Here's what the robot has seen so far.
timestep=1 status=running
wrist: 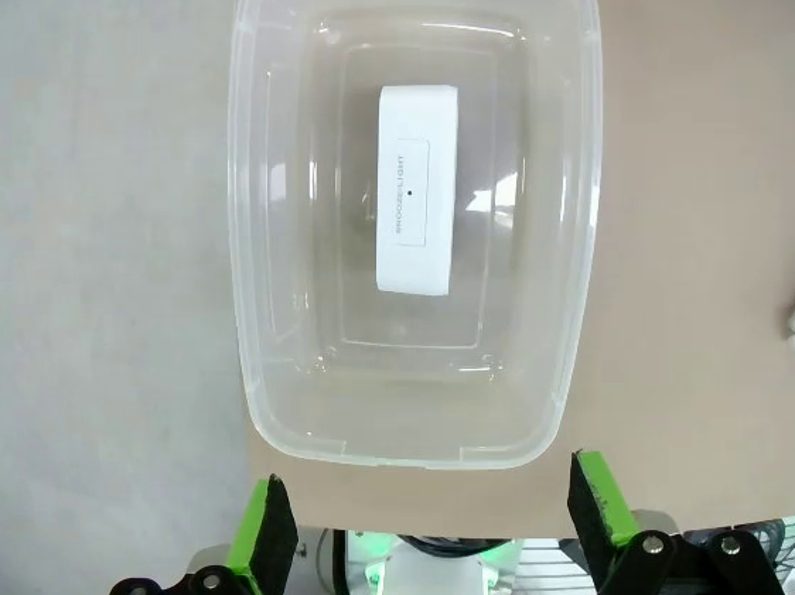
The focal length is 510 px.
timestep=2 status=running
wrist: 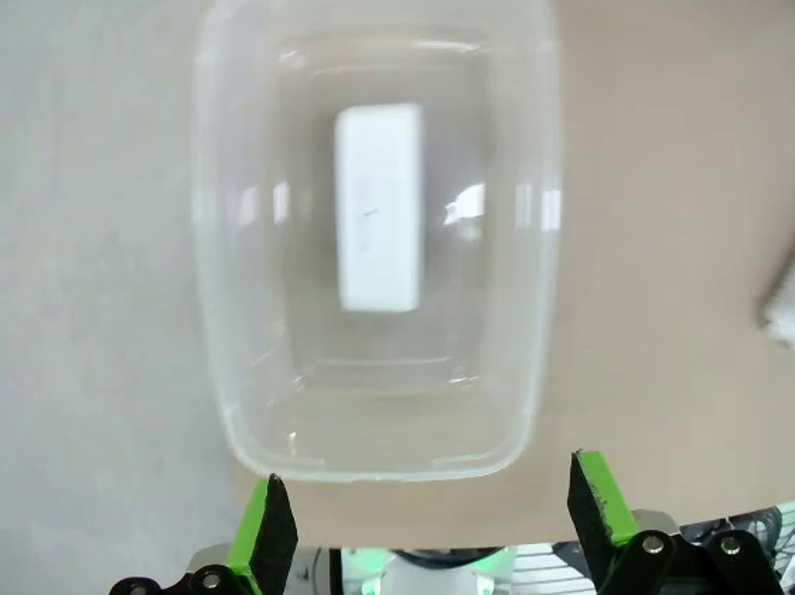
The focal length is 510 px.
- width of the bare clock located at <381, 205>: 6 cm.
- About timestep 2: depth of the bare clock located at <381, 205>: 32 cm.
